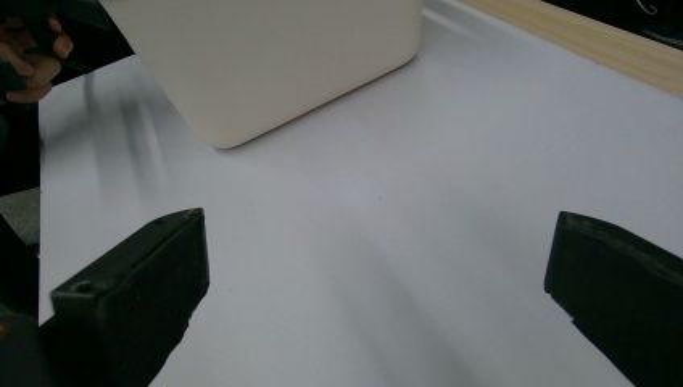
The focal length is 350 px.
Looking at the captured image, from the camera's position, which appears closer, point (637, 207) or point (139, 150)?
point (637, 207)

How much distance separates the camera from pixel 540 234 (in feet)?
0.750

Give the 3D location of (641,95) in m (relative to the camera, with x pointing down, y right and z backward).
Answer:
(-0.080, 0.248, -0.287)

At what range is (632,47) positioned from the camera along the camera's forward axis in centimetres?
33.2

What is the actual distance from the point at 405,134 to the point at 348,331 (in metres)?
0.172

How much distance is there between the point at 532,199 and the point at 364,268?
0.420 ft

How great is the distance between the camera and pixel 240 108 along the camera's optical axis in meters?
0.295

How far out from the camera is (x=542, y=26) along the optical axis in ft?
1.326

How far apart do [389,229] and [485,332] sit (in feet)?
0.290

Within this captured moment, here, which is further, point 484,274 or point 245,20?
point 245,20

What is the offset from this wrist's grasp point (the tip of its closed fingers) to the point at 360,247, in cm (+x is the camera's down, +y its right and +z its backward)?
(3.1, 0.4, -13.2)

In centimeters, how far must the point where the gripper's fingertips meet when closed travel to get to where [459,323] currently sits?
12.9

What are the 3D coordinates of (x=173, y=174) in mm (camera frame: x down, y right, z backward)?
(-17, -155, -323)

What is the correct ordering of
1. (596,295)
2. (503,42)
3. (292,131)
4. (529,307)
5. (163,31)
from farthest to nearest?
(503,42)
(292,131)
(163,31)
(529,307)
(596,295)

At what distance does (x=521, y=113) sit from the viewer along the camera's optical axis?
0.978ft

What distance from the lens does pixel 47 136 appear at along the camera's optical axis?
1.301 feet

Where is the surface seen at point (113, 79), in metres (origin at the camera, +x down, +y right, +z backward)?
(-0.148, -0.296, -0.453)

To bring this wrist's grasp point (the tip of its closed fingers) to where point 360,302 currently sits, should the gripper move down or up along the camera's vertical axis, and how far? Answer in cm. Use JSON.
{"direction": "down", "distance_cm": 6.2}

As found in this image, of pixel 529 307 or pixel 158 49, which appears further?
pixel 158 49

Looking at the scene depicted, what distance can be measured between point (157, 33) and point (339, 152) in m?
0.158

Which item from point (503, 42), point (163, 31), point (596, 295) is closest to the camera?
point (596, 295)

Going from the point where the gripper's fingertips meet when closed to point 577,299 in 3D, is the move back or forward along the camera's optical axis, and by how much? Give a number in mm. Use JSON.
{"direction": "back", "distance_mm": 34}

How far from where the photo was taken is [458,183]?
0.265 m

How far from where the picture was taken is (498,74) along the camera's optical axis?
13.10 inches

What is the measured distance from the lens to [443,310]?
209 millimetres

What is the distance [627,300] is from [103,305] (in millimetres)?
95

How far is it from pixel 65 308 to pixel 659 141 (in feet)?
1.148
